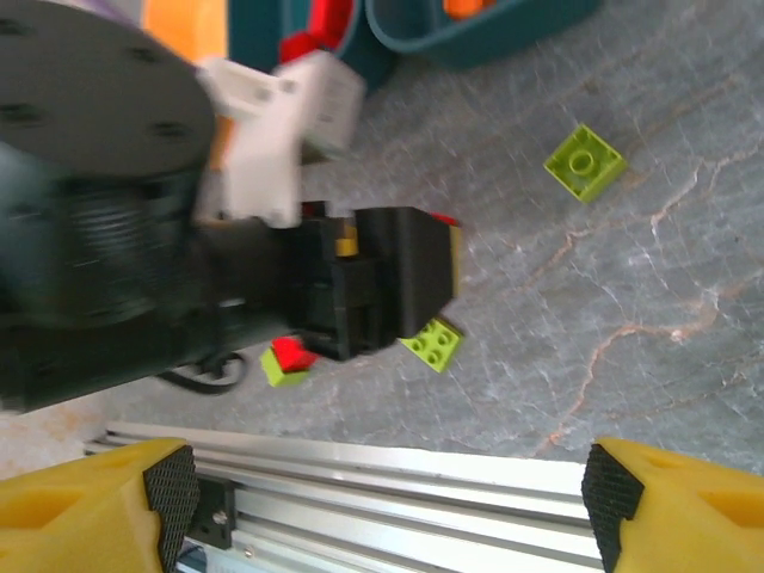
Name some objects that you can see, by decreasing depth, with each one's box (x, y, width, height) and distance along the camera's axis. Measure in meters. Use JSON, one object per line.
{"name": "teal plastic bin", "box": [228, 0, 168, 91], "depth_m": 0.448}
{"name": "silver aluminum rail", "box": [86, 423, 517, 150], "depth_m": 0.434}
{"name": "green toy block", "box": [260, 349, 49, 39], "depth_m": 0.414}
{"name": "teal plastic bin", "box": [366, 0, 236, 69], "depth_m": 0.356}
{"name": "green toy block", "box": [544, 124, 84, 79], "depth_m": 0.271}

